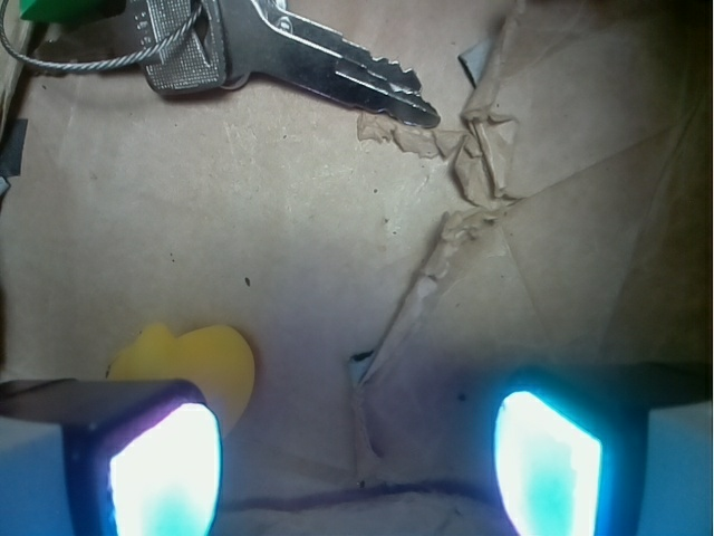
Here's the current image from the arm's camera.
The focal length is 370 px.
Find the distance between point <676, 270> and the camera. Roughly is fine.
Point <676, 270> appears at a camera distance of 86 millimetres.

What's the 3D distance point <676, 270> to point <698, 206>? Roughly is fine.
The distance of point <676, 270> from point <698, 206> is about 17 millimetres.

Point <665, 308> is how far from the camera? Roughly is fine.
The image puts point <665, 308> at a depth of 88 millimetres.

